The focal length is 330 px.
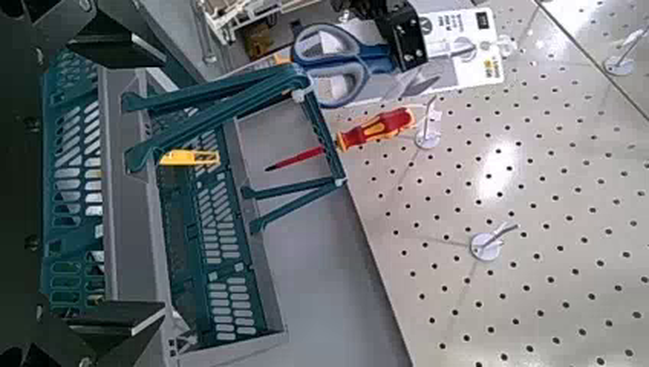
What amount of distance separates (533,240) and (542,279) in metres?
0.046

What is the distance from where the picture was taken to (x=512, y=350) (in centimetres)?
36.2

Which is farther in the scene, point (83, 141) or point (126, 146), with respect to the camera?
point (83, 141)

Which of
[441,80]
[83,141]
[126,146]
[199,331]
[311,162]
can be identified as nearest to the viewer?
[126,146]

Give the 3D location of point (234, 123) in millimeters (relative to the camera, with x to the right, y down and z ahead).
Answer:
(-120, -83, 438)

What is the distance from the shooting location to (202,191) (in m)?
0.415

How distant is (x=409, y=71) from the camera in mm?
293

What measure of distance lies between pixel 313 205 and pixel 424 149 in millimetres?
189

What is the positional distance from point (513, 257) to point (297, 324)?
0.964 feet

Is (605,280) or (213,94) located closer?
(213,94)

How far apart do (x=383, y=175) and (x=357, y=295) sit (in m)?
0.176

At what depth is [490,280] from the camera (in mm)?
395

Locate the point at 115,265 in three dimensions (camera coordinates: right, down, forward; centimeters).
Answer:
(-11.5, 4.4, 18.0)

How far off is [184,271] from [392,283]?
9.96 inches

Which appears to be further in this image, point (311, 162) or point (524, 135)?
point (311, 162)

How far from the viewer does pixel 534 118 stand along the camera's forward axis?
1.524 ft

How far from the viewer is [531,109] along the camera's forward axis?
1.546 feet

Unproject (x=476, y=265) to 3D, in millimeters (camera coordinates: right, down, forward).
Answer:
(186, 99, 406)

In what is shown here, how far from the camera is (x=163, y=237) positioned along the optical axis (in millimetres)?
195

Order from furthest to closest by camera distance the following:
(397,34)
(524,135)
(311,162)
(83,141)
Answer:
(311,162)
(524,135)
(397,34)
(83,141)

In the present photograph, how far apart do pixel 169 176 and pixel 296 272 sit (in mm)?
222

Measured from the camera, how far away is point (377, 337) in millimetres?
429

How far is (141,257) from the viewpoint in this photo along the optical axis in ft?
0.589
